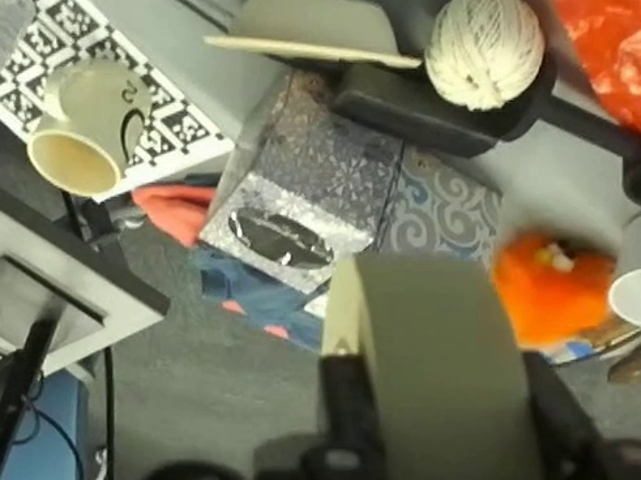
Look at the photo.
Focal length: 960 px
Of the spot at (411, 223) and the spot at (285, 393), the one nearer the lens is the spot at (411, 223).
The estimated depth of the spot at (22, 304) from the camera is 131.6 cm.
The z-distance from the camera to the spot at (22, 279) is 126.8 cm.
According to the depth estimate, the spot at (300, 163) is 75.6 cm from the camera.
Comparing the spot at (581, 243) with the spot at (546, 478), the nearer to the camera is the spot at (546, 478).
